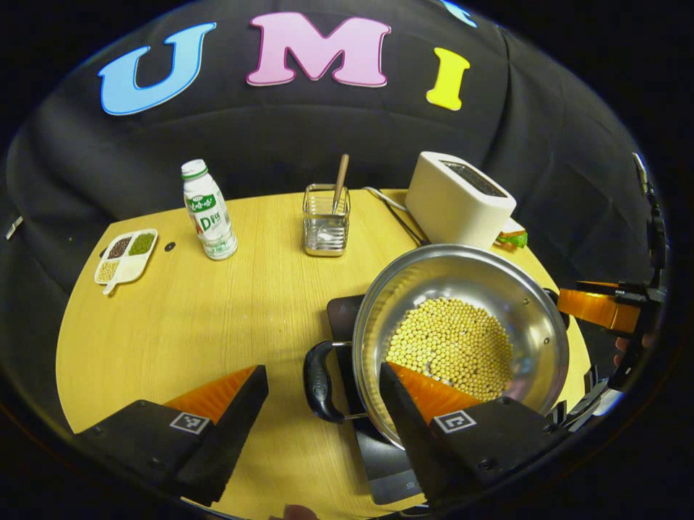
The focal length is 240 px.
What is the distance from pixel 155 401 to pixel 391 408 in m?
0.321

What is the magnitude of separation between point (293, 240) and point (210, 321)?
0.764 feet

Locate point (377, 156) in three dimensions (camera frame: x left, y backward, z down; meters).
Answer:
(-0.099, -0.626, -0.350)

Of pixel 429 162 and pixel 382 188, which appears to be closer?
pixel 429 162

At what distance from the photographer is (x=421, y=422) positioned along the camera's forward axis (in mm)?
74

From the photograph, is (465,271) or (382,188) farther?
(382,188)

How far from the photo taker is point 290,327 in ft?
1.003

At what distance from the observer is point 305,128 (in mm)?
498

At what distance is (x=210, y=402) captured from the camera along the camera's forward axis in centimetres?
8.0

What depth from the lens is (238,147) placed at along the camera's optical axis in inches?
18.81

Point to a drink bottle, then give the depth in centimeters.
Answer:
[209,211], 30.7 centimeters

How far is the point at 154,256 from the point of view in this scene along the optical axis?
0.367 m

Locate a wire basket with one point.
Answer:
(325, 227)

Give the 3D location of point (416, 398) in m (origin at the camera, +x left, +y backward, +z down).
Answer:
(-0.039, -0.098, 0.082)

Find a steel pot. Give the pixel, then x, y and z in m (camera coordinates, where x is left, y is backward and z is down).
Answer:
[450, 277], at (-0.139, -0.288, 0.026)

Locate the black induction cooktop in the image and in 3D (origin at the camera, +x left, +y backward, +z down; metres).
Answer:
(343, 313), at (0.004, -0.268, 0.071)

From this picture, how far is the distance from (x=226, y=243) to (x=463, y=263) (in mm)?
379

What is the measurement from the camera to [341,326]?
0.255m

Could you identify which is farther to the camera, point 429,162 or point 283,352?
point 429,162

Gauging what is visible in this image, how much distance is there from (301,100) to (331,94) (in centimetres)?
7.6

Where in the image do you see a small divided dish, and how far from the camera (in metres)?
[126, 253], 0.334 metres

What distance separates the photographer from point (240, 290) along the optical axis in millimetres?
343
